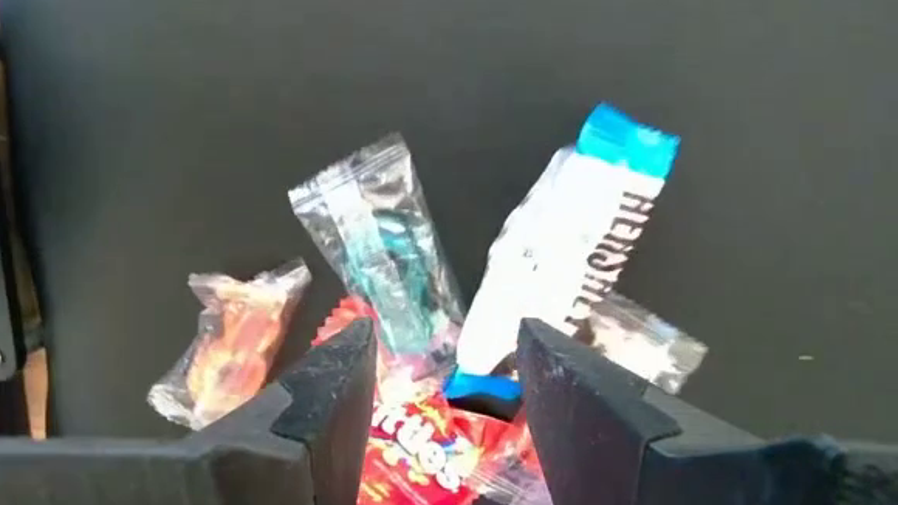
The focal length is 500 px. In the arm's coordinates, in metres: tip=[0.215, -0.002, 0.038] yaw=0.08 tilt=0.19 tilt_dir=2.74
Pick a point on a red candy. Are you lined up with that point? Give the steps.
Red candy: pixel (411, 445)
Spot straight below the gripper: (466, 275)
Offset right in the image ≈ -0.017 m
Offset up in the image ≈ -0.061 m
Image right, in the arm's axes = (cos(yaw), sin(yaw)) = (cos(0.08), sin(0.08)) = (0.997, 0.080)
Image up, in the arm's axes = (-sin(yaw), cos(yaw)) = (-0.080, 0.997)
Move = offset right × image right + offset up × image up = -0.017 × (0.997, 0.080) + (-0.061) × (-0.080, 0.997) = (-0.012, -0.062) m
Goal = tip + move = (0.215, -0.002) + (-0.012, -0.062) = (0.203, -0.064) m
Distance to move = √((-0.012)² + (-0.062)²) = 0.063 m
Lined up (within 0.02 m)? 0.063 ≥ 0.02, so no
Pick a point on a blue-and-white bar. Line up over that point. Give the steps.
Blue-and-white bar: pixel (573, 253)
Spot straight below the gripper: (466, 275)
Offset right in the image ≈ 0.030 m
Offset up in the image ≈ 0.011 m
Image right, in the arm's axes = (cos(yaw), sin(yaw)) = (cos(0.08), sin(0.08)) = (0.997, 0.080)
Image up, in the arm's axes = (-sin(yaw), cos(yaw)) = (-0.080, 0.997)
Move = offset right × image right + offset up × image up = 0.030 × (0.997, 0.080) + 0.011 × (-0.080, 0.997) = (0.029, 0.013) m
Goal = tip + move = (0.215, -0.002) + (0.029, 0.013) = (0.244, 0.011) m
Distance to move = √(0.029² + 0.013²) = 0.032 m
Lined up before moving (within 0.02 m)? 0.032 ≥ 0.02, so no
